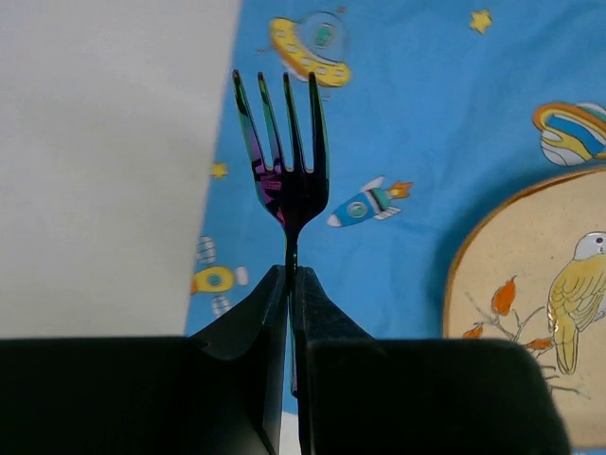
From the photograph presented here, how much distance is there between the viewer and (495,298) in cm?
25.2

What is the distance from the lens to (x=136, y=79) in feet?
0.800

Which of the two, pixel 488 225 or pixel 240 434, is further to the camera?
pixel 488 225

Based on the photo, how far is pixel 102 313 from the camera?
30.0 cm

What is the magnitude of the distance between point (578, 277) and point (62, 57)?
37.2 centimetres

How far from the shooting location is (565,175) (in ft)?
0.690

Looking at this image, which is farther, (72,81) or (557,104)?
(72,81)

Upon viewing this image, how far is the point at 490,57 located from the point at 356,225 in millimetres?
130

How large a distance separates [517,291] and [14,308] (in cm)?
39.3

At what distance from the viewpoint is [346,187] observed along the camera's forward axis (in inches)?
9.79

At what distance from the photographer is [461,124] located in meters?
0.229

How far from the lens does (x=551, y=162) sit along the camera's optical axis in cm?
23.0

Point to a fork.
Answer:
[287, 180]

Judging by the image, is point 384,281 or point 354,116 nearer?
point 354,116

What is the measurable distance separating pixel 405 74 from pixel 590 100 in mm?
110

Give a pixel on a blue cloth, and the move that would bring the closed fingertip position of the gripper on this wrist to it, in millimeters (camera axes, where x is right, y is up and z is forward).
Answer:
[407, 114], offset (70, 90, 82)

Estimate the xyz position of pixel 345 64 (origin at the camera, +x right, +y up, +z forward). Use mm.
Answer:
(24, 103, 227)

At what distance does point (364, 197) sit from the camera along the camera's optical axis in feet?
0.818

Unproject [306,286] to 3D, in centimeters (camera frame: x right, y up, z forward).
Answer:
(0.0, -1.7, 11.6)
